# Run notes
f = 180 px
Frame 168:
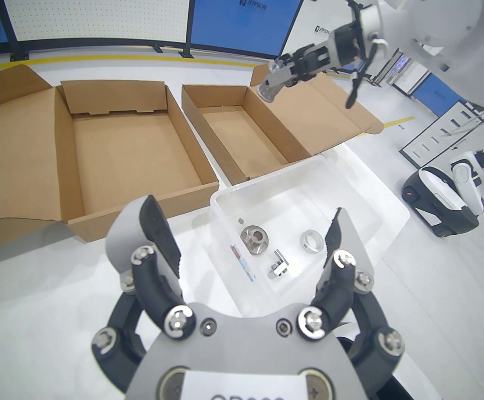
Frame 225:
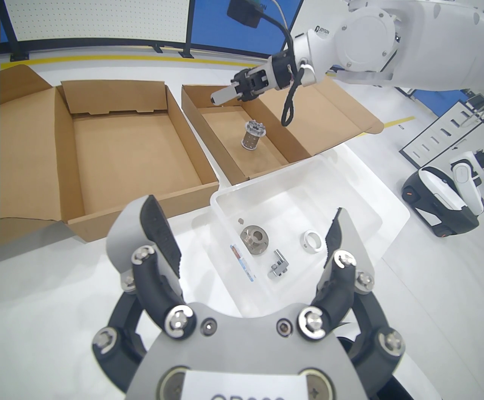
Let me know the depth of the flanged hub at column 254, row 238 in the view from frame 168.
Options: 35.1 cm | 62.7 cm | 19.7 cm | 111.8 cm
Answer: 35.1 cm
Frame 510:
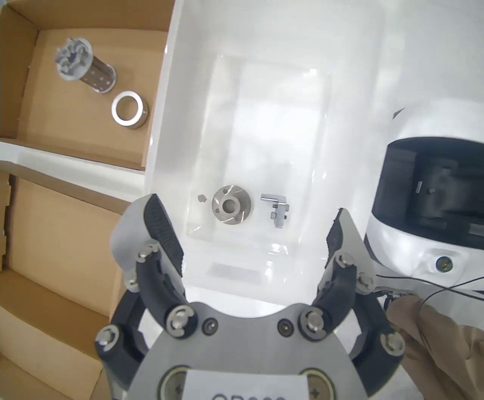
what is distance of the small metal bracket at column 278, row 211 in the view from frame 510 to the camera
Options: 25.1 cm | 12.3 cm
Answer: 25.1 cm
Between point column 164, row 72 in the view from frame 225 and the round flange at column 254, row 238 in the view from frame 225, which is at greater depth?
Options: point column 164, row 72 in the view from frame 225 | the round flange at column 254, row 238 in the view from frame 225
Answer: point column 164, row 72 in the view from frame 225
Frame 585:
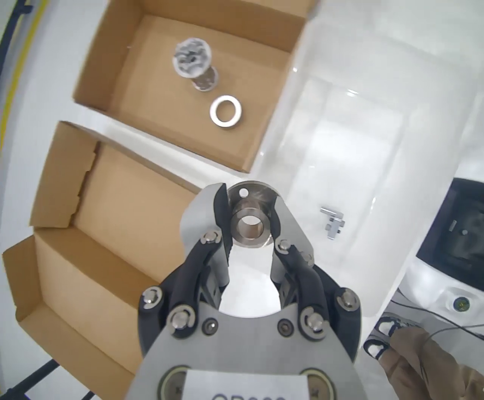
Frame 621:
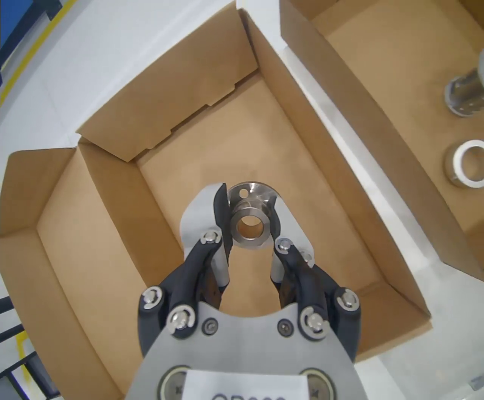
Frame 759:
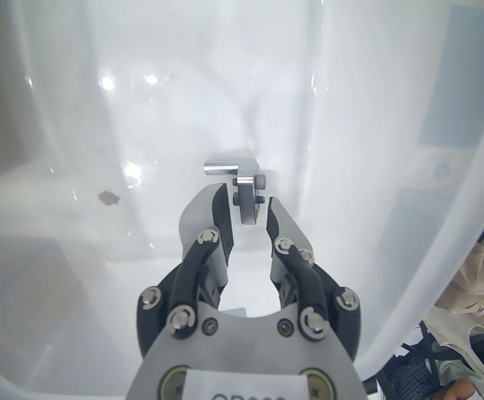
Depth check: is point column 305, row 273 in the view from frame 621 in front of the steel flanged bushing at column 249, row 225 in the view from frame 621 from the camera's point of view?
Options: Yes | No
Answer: Yes
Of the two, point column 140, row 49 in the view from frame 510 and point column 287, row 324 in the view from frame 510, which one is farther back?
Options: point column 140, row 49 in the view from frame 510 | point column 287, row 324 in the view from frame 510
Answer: point column 140, row 49 in the view from frame 510
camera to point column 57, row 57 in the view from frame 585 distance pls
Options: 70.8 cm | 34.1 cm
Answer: 34.1 cm
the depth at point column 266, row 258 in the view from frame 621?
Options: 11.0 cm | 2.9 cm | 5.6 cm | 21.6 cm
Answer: 21.6 cm
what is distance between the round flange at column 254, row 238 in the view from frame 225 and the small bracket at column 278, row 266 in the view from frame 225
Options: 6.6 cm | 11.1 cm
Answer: 6.6 cm
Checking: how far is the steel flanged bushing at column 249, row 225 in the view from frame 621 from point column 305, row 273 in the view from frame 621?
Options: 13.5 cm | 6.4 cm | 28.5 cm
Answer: 6.4 cm
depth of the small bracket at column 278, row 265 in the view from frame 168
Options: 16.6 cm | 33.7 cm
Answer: 33.7 cm
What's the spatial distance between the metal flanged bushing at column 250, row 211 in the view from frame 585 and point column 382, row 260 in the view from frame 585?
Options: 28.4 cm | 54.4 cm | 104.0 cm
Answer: 28.4 cm
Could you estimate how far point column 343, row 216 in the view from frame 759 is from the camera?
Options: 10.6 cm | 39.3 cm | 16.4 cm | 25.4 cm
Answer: 16.4 cm
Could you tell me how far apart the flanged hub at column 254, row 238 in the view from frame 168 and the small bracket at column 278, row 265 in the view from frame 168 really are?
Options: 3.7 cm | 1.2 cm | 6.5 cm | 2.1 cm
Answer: 6.5 cm
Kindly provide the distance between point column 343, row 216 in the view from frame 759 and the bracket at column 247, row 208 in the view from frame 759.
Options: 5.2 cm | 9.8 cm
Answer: 9.8 cm
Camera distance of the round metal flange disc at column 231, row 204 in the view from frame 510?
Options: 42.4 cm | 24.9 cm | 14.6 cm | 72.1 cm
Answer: 24.9 cm
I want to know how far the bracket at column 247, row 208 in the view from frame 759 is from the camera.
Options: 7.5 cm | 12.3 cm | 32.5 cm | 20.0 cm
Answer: 12.3 cm
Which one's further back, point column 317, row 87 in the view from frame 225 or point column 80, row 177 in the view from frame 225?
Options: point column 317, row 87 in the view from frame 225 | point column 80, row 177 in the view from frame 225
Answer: point column 317, row 87 in the view from frame 225
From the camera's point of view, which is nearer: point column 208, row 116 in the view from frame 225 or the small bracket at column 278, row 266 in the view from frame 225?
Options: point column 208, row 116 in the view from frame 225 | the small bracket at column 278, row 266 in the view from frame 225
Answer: the small bracket at column 278, row 266 in the view from frame 225
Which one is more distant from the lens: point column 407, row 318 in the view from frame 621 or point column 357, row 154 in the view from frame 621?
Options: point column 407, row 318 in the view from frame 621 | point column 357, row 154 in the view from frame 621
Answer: point column 357, row 154 in the view from frame 621
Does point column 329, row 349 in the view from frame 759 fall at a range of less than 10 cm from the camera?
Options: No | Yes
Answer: Yes
